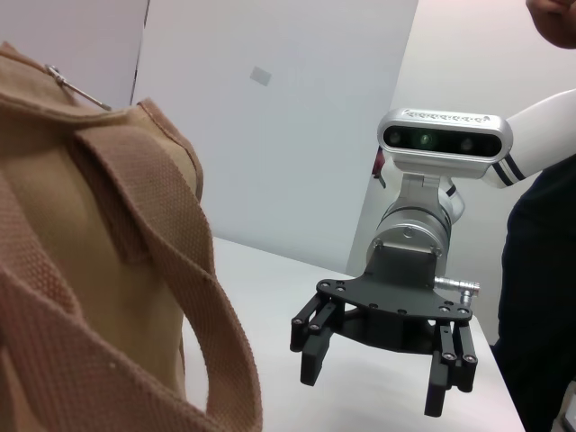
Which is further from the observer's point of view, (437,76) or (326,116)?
(437,76)

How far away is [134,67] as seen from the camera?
3.012ft

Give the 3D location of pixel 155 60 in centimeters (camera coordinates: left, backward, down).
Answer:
(21.0, -91.5, -26.2)

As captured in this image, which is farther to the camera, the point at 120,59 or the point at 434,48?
the point at 434,48

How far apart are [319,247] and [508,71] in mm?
1016

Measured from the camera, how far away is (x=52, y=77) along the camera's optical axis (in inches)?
10.03

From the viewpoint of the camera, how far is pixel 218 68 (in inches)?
35.46

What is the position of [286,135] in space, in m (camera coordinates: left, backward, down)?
(-0.008, -0.903, -0.137)

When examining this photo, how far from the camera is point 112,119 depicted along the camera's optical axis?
0.260 m

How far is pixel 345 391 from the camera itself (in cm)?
49.8

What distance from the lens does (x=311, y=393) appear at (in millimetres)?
478

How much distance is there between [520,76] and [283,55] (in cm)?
101.1

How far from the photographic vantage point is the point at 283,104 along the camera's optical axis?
0.894 meters

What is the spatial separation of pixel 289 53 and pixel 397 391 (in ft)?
1.837

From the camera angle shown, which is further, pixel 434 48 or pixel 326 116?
pixel 434 48

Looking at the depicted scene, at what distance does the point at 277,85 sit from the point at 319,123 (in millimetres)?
92

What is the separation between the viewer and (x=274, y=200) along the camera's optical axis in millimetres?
927

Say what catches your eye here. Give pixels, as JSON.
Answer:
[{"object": "bag", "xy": [81, 271]}]
